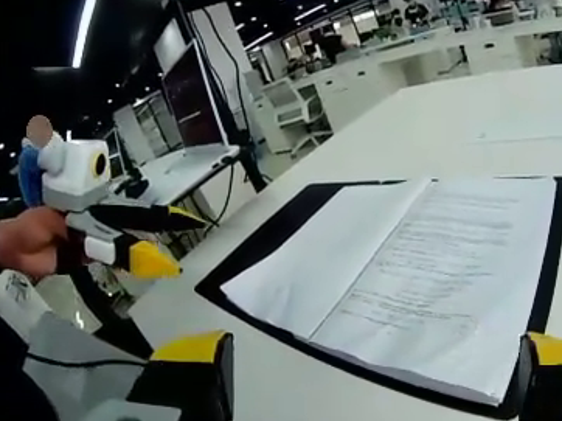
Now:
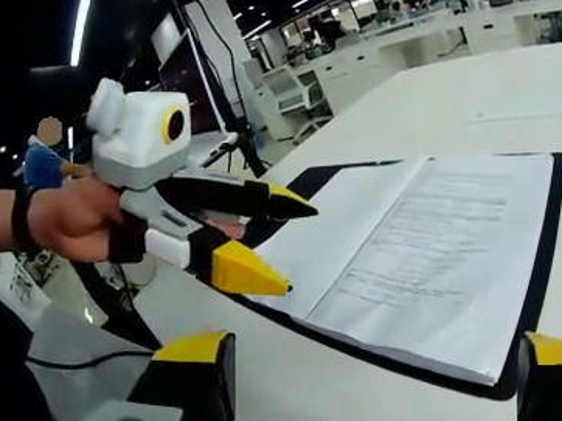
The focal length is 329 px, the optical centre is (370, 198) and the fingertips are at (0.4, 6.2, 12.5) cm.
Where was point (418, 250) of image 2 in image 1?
[423, 272]
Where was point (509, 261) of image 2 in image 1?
[514, 285]
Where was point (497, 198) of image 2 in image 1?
[502, 221]
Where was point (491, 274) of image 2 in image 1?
[496, 298]
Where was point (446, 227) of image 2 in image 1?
[451, 250]
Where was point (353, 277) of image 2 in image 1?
[357, 298]
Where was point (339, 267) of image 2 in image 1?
[342, 288]
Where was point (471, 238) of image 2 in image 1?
[477, 261]
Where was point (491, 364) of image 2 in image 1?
[495, 385]
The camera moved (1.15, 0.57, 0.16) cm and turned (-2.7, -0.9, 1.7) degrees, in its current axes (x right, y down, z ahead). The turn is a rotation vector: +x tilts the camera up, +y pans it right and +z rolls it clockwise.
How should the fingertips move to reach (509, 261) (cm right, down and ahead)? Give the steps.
Match in image 1: (514, 285)
Lens distortion: too large to triangulate
Depth ≈ 26.2 cm
Right of the camera ≈ 12.1 cm
Down from the camera ≈ 5.4 cm
Offset = (right, down, depth) − fingertips = (12.1, 5.4, 26.2) − (0.4, 6.2, 12.5) = (11.7, -0.8, 13.7) cm
Would closing now pinch that exact spot? no
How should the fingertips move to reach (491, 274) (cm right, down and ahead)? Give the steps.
Match in image 1: (496, 298)
Lens distortion: too large to triangulate
Depth ≈ 25.9 cm
Right of the camera ≈ 10.2 cm
Down from the camera ≈ 6.4 cm
Offset = (right, down, depth) − fingertips = (10.2, 6.4, 25.9) − (0.4, 6.2, 12.5) = (9.8, 0.2, 13.4) cm
Would closing now pinch that exact spot? no
